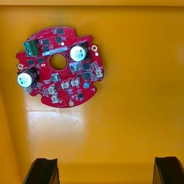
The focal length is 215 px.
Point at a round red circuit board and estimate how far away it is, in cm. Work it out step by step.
Position in the image: (59, 66)
Edge pixels: (18, 71), (102, 63)
Size in the image = sqrt((102 - 18)**2 + (71 - 63)**2) = 84 px
Real size ~ 9.2 cm
Distance = focal length * real size / size in the image = 215 * 9.2 / 84 = 23.5 cm
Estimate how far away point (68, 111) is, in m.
0.267
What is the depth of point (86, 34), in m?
0.228
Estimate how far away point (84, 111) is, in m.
0.268
